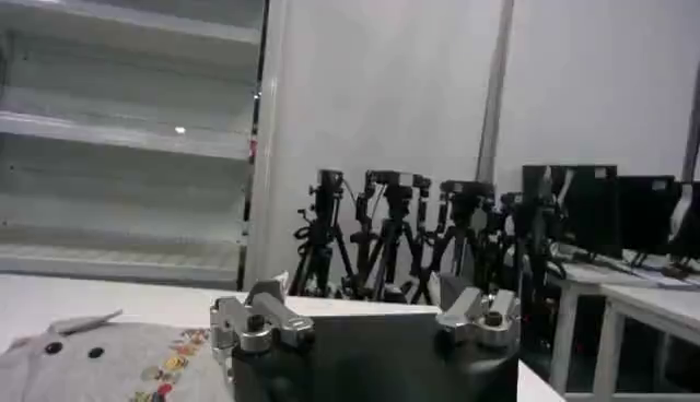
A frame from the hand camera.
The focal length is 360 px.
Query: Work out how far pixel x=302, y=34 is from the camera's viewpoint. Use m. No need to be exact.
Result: 1.6 m
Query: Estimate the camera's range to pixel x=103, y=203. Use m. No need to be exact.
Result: 1.3 m
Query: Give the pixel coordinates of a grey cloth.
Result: x=98, y=366
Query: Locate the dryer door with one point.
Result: No dryer door in view
